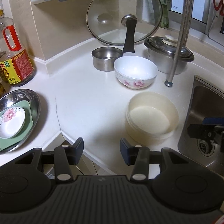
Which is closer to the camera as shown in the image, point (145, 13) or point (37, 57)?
point (37, 57)

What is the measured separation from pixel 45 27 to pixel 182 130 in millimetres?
491

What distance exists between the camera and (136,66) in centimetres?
37.0

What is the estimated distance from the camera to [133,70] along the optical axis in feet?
1.217

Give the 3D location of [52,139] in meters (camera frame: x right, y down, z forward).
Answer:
(-0.125, 0.060, 0.249)

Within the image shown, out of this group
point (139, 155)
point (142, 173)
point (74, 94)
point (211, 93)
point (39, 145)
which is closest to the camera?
point (142, 173)

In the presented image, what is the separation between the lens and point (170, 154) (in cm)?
8.4

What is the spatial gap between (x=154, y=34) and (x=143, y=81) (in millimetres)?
421

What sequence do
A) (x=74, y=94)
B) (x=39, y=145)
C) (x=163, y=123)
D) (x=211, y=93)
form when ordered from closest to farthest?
(x=39, y=145)
(x=163, y=123)
(x=74, y=94)
(x=211, y=93)

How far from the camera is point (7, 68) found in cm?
29.4

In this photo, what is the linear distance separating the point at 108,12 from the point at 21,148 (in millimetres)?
661

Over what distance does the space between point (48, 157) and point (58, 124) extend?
21.0 centimetres

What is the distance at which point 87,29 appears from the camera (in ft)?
1.490

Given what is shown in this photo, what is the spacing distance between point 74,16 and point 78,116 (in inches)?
14.60

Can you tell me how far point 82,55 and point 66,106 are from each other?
28.4cm

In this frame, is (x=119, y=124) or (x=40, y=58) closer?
(x=119, y=124)

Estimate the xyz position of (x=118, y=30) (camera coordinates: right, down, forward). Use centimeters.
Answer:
(4.2, -45.6, 61.7)

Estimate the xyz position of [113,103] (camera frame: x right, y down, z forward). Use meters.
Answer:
(0.004, -0.022, 0.326)

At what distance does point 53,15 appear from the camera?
0.941ft

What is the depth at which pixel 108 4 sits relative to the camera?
45.4 centimetres

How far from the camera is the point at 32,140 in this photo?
244mm

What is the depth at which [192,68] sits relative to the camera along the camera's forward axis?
1.553 feet

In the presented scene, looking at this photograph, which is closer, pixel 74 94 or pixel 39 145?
pixel 39 145
